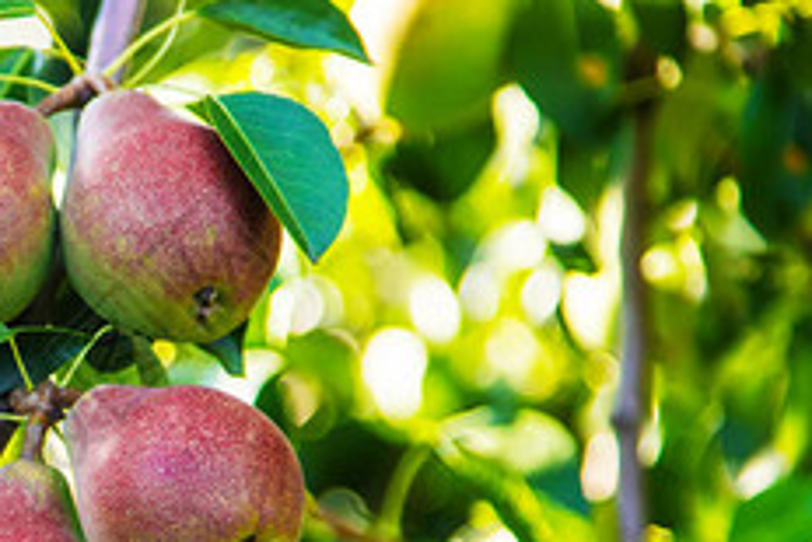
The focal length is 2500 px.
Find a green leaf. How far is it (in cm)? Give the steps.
Pixel: (288, 19)
Opposite edges: (201, 8), (362, 40)
Apparent size = √((362 - 201)² + (40 - 8)²) = 164 px
Real size ≈ 4.9 cm
Depth = focal length · real size / apparent size = 2500 · 4.9 / 164 = 74.7 cm
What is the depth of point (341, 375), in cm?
101.4
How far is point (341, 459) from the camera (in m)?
0.983
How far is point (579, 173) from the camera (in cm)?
95.2
